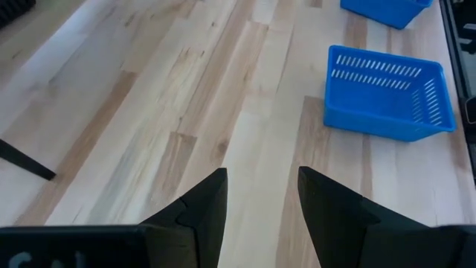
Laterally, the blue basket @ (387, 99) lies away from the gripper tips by 21.9 centimeters to the right.
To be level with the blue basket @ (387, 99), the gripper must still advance 27.5 centimeters.
